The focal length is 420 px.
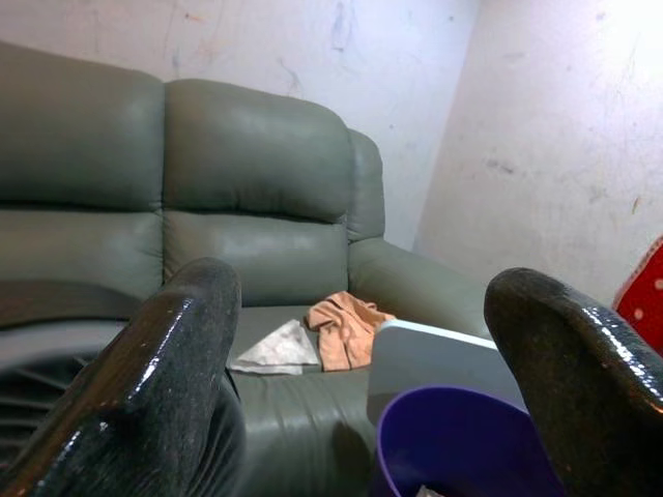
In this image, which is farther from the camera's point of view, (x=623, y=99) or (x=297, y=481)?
(x=623, y=99)

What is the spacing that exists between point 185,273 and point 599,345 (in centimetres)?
7.7

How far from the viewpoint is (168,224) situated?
1043 millimetres

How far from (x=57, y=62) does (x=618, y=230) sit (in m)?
1.45

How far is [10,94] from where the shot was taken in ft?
2.81

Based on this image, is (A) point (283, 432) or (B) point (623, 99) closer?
(A) point (283, 432)

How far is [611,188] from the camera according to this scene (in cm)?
115.1

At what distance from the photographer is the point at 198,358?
0.244ft

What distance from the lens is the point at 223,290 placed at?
0.294 feet

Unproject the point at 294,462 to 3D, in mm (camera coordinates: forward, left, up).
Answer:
(698, 73, -359)

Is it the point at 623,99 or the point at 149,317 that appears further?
the point at 623,99

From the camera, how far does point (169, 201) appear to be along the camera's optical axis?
104.4 centimetres

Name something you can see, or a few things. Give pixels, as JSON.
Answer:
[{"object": "bin", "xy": [455, 439]}]

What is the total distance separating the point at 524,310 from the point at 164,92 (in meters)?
1.15

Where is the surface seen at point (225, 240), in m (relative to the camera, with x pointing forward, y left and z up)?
(1.073, 0.289, 0.017)

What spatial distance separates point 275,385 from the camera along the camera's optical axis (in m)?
0.80

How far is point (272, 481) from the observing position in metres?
0.68

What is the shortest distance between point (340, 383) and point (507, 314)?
2.566 ft
